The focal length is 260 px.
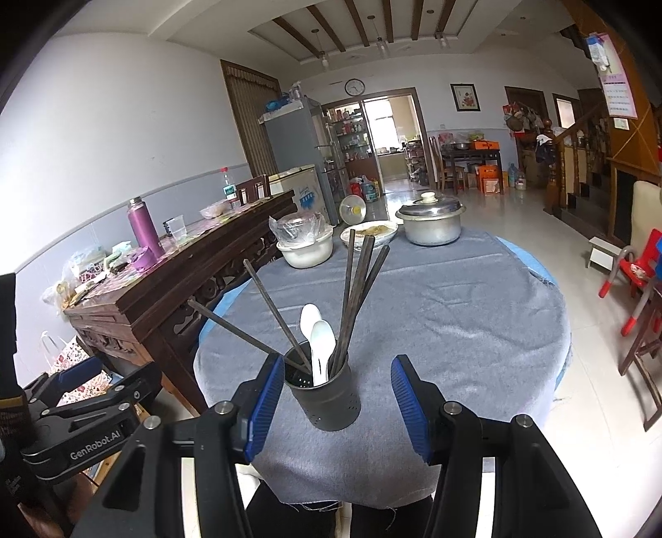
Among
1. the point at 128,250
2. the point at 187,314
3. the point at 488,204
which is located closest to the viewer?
the point at 187,314

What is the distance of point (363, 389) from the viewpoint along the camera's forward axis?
0.344 metres

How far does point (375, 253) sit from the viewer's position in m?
0.738

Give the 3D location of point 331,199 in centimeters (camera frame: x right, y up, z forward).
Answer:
(-4.7, 113.3, 298.8)

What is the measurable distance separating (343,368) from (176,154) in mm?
2129

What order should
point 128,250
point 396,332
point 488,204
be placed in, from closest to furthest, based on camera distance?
point 396,332, point 128,250, point 488,204

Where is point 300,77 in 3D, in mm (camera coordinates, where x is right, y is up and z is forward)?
(-613, 3769, 3248)

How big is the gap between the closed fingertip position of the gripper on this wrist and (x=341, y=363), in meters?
0.149

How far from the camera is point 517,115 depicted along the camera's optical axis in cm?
291.4

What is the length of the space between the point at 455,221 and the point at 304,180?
6.670ft

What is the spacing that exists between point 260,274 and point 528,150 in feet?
16.894

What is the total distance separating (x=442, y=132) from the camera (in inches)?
143.83

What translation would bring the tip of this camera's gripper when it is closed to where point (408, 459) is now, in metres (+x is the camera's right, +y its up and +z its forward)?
(0.082, -0.154, 0.107)

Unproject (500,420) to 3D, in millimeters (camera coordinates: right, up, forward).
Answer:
(204, -158, 235)

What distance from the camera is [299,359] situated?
30.7cm

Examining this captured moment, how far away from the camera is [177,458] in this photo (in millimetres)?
61

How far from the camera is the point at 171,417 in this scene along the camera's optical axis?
1072 millimetres

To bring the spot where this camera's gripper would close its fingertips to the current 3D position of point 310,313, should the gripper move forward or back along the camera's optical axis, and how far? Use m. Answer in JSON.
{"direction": "forward", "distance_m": 0.182}

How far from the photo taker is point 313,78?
355.0cm

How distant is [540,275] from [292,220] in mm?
671

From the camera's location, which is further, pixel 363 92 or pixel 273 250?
pixel 363 92

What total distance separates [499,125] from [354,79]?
9.231 ft

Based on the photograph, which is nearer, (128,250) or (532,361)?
(532,361)

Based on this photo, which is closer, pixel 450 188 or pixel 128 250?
pixel 128 250

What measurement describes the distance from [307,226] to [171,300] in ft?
1.400

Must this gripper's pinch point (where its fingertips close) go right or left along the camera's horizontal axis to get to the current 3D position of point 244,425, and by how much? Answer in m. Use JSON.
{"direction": "left", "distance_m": 0.032}

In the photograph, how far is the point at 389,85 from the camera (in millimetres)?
3402
